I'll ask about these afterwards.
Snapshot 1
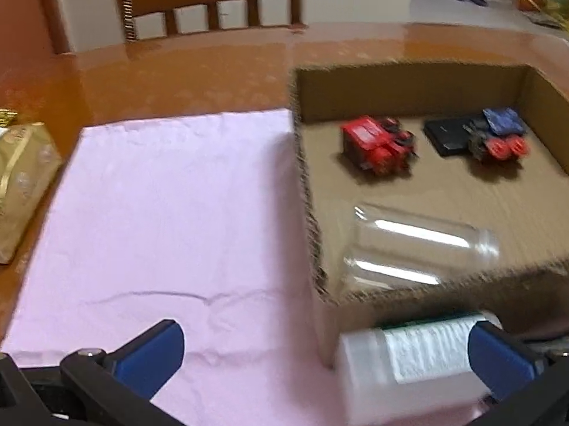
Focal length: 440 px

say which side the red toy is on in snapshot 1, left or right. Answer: Right.
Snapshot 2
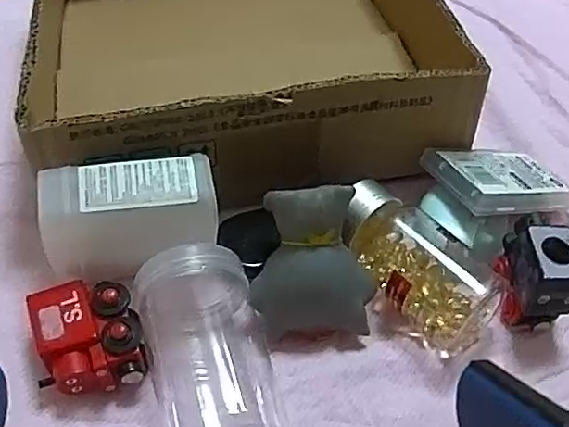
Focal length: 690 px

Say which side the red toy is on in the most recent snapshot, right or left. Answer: Left.
